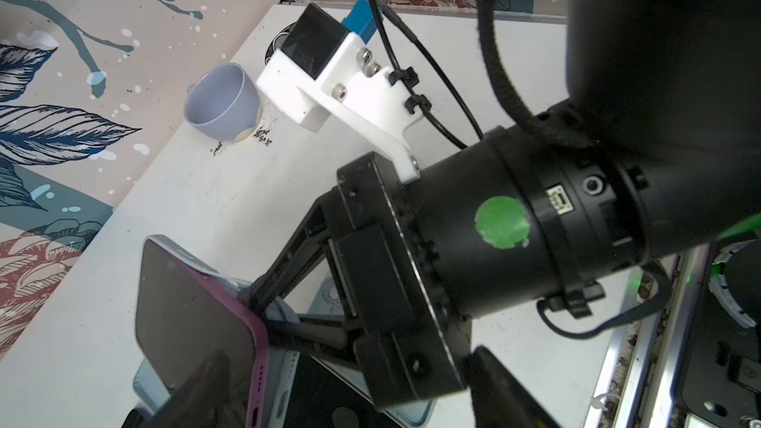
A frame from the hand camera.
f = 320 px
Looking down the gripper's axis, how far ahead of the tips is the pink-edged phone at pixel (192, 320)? 60 millimeters.
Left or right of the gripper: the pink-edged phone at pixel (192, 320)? Left.
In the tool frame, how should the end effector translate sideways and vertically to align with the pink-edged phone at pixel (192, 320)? 79 millimeters to the left; 51 millimeters down.
